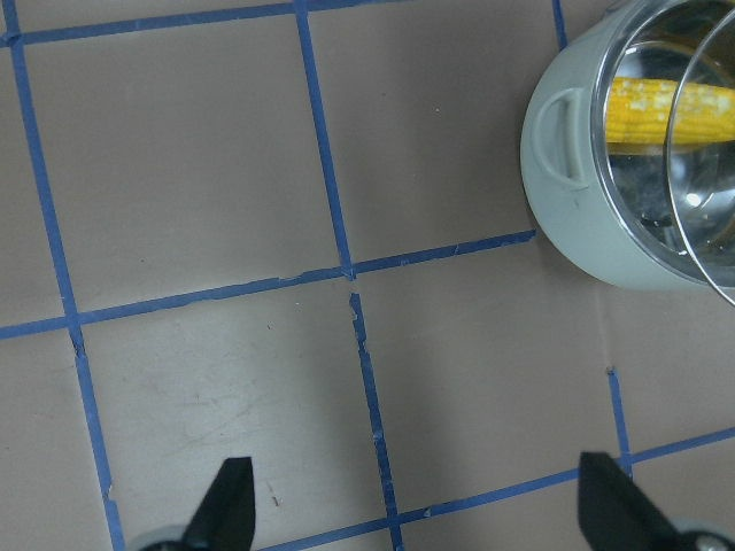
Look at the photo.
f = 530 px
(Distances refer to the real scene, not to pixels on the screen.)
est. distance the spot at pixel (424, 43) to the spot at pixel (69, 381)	434 millimetres
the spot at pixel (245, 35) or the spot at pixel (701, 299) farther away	the spot at pixel (701, 299)
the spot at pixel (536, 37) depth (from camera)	507 millimetres
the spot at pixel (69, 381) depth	453 millimetres
